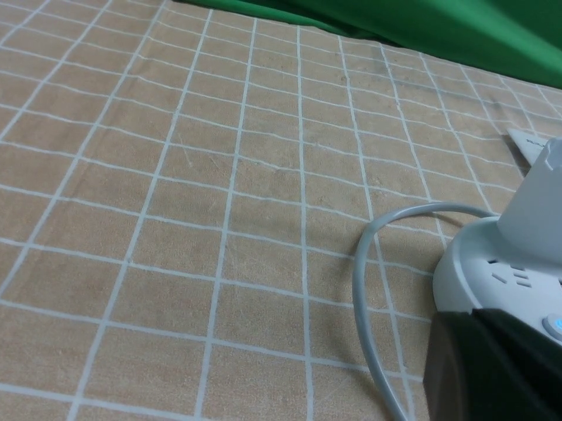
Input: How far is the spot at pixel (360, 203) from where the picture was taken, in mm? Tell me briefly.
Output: Close to 368 mm.
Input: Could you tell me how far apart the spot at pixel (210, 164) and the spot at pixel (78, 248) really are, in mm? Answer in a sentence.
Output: It comes to 116 mm.
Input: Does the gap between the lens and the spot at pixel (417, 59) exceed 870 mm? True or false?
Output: false
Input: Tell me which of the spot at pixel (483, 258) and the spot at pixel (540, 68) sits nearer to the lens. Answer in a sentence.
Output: The spot at pixel (483, 258) sits closer.
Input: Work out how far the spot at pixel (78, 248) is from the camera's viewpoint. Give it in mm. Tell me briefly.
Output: About 279 mm from the camera.
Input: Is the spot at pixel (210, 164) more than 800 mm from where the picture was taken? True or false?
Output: false
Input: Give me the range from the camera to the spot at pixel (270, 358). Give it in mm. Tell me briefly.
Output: Approximately 253 mm.
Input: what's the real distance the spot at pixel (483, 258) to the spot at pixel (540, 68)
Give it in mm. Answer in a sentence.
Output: It comes to 423 mm.
